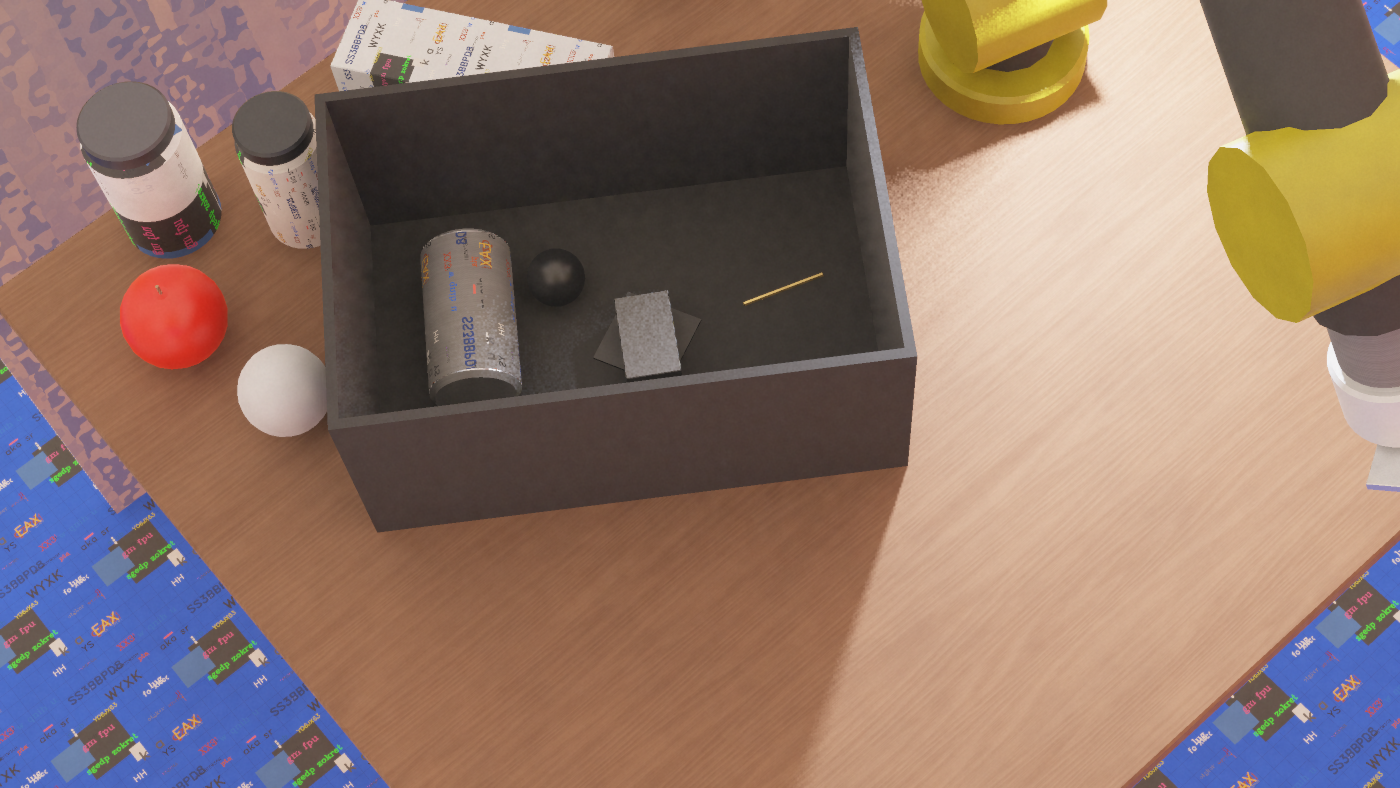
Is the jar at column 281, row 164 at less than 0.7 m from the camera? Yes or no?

no

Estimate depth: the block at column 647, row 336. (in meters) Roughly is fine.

1.5 m

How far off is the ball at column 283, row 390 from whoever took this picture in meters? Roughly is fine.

1.5 m

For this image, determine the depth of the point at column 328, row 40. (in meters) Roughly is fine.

2.2 m

